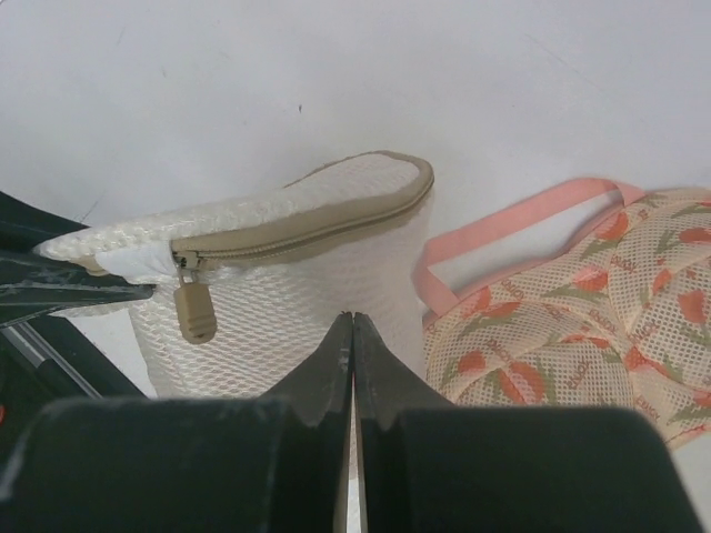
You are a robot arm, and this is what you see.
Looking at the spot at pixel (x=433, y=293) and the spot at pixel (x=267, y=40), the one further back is the spot at pixel (x=267, y=40).
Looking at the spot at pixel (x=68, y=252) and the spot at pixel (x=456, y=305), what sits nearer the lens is the spot at pixel (x=68, y=252).
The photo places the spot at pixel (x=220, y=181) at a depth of 37 cm.
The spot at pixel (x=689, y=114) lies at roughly 35 cm from the camera.
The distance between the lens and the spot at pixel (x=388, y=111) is 37 cm.
